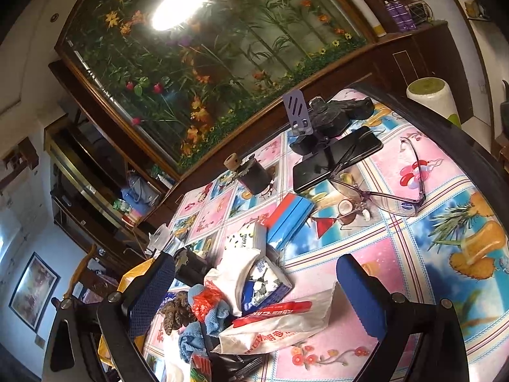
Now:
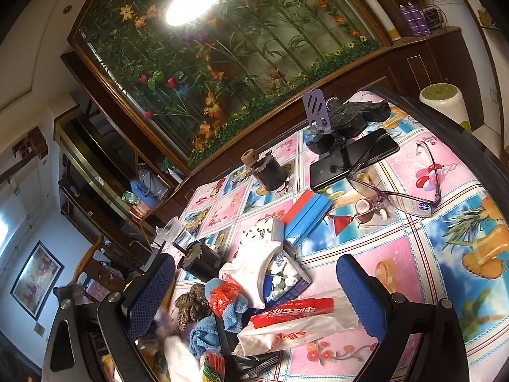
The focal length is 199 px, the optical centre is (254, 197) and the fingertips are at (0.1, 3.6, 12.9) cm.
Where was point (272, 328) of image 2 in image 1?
[247, 328]
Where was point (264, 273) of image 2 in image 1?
[244, 280]
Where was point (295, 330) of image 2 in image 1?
[271, 331]
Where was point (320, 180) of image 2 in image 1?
[303, 182]
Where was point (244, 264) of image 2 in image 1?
[225, 270]
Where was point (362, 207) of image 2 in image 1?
[345, 208]
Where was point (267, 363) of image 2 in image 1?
[251, 364]
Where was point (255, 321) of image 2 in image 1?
[235, 323]
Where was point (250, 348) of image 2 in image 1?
[229, 347]
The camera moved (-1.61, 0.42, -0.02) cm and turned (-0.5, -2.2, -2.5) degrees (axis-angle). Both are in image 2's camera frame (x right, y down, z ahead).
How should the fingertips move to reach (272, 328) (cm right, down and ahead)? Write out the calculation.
Match in image 1: (247, 328)
Lens distortion: too large to triangulate
Depth ≈ 13.8 cm
Right of the camera ≈ 1.4 cm
Down from the camera ≈ 10.9 cm
Offset = (right, down, depth) - fingertips = (1.4, 10.9, 13.8) - (0.1, 3.6, 12.9) = (1.3, 7.3, 0.9) cm
Between the fingers? no
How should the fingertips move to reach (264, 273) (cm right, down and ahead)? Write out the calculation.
Match in image 1: (244, 280)
Lens distortion: too large to triangulate
Depth ≈ 22.1 cm
Right of the camera ≈ 1.2 cm
Down from the camera ≈ 8.9 cm
Offset = (right, down, depth) - fingertips = (1.2, 8.9, 22.1) - (0.1, 3.6, 12.9) = (1.1, 5.3, 9.2) cm
Between the fingers? no
